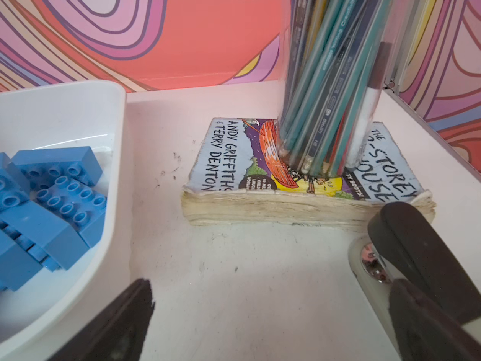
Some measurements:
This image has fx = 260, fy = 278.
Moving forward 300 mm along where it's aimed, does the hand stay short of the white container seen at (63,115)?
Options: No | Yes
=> No
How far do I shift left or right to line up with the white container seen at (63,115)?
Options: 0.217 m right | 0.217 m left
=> 0.217 m left
